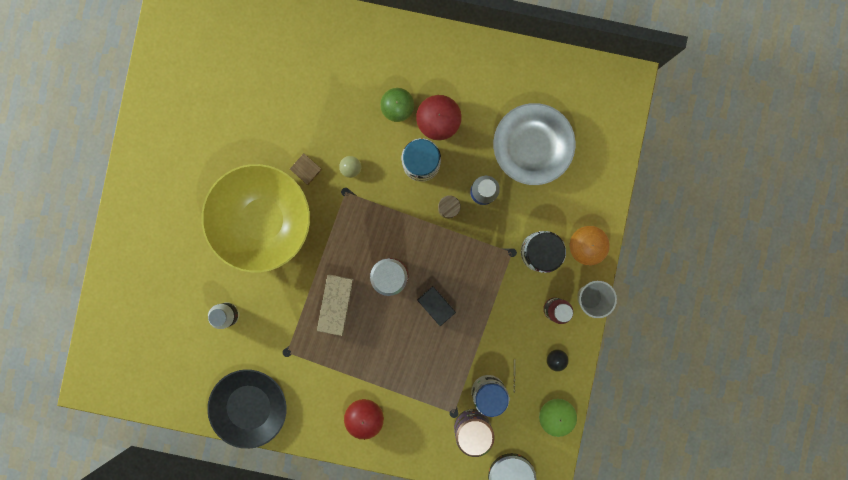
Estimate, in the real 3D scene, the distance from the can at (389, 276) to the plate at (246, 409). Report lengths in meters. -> Around 0.58 m, point to point.
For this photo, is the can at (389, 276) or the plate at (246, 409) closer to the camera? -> The nearer one is the can.
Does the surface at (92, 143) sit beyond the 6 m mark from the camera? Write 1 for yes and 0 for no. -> 0
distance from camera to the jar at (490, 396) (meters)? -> Depth: 1.89 m.
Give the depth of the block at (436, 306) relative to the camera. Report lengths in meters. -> 1.68 m from the camera.
